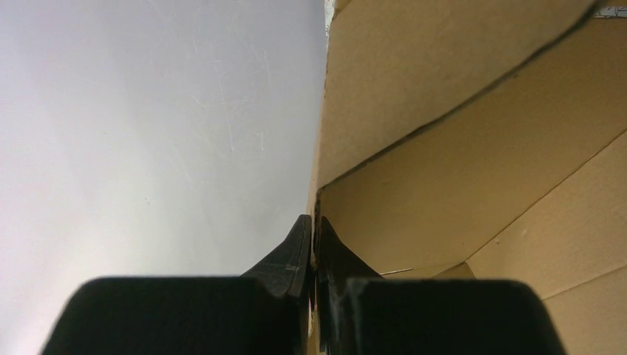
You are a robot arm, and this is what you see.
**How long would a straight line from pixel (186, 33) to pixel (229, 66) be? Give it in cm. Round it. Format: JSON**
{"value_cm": 9}

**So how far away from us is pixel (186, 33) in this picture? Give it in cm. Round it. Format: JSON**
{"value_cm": 59}

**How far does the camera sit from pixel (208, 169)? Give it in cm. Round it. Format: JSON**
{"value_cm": 69}

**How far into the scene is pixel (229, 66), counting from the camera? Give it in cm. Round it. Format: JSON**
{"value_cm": 63}

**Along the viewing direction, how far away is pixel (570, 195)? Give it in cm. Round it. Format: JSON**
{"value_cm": 21}

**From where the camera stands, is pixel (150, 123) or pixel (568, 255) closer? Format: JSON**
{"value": "pixel (568, 255)"}

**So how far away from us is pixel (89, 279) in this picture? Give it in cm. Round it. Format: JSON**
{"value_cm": 71}

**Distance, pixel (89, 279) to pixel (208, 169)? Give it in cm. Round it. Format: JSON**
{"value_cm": 37}

